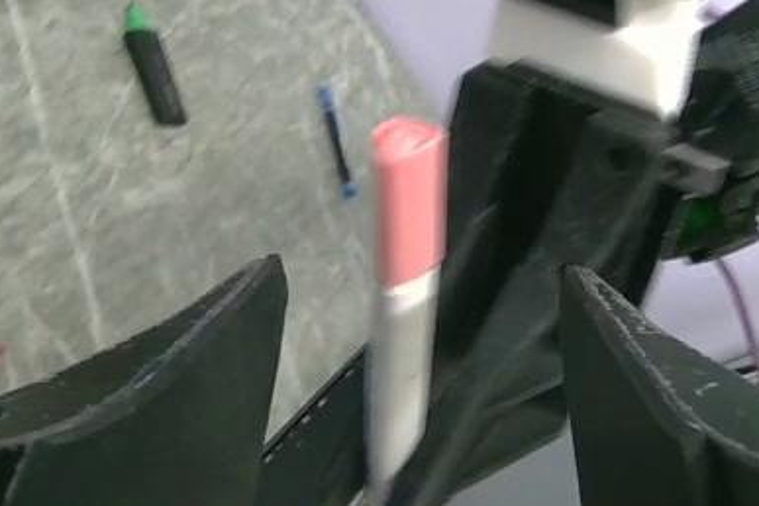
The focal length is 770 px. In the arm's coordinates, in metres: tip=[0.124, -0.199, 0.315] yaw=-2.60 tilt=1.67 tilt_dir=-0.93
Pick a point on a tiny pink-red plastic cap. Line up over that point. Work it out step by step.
Tiny pink-red plastic cap: at (410, 146)
Spot straight below the gripper: (423, 280)
Error right in the image ≈ -0.023 m
Error up in the image ≈ 0.004 m
Image right, in the arm's axes = (cos(yaw), sin(yaw)) = (cos(-2.60), sin(-2.60)) = (-0.857, -0.516)
Image up, in the arm's axes = (-sin(yaw), cos(yaw)) = (0.516, -0.857)
Move = error right · image right + error up · image up = -0.023 · (-0.857, -0.516) + 0.004 · (0.516, -0.857) = (0.022, 0.008) m
Goal = tip + move = (0.124, -0.199) + (0.022, 0.008) = (0.146, -0.191) m
Distance to move = √(0.022² + 0.008²) = 0.023 m
Lined up to begin with (within 0.02 m)? 0.023 ≥ 0.02, so no
